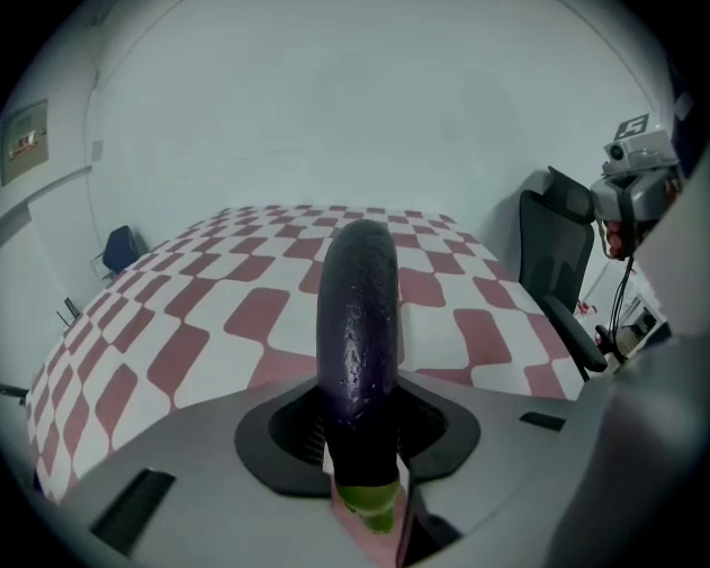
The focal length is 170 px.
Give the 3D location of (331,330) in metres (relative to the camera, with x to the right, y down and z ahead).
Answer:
(-0.011, 0.022, 0.080)

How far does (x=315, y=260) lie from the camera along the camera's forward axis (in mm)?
295

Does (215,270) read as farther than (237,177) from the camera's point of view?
No

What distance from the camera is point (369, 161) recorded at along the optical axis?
1.723 feet

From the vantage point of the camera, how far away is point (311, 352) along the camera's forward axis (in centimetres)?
15.8

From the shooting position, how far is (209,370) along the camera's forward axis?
0.13 metres

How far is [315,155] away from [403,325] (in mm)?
649

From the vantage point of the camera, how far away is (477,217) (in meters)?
0.59

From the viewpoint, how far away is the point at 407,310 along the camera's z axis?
0.21 m

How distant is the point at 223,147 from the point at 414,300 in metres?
0.92

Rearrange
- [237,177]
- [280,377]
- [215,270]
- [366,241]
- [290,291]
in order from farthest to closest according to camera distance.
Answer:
[237,177] > [215,270] > [290,291] > [280,377] > [366,241]

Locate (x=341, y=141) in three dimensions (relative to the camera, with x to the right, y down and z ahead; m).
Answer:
(-0.048, -0.500, 0.488)

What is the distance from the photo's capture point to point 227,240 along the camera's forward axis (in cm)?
36.9

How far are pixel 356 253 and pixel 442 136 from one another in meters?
0.68

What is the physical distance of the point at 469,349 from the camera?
16.0 cm

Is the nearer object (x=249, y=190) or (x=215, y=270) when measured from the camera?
(x=215, y=270)

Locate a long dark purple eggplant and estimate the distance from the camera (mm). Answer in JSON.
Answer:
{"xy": [358, 334], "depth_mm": 77}

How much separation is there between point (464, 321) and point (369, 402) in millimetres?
178
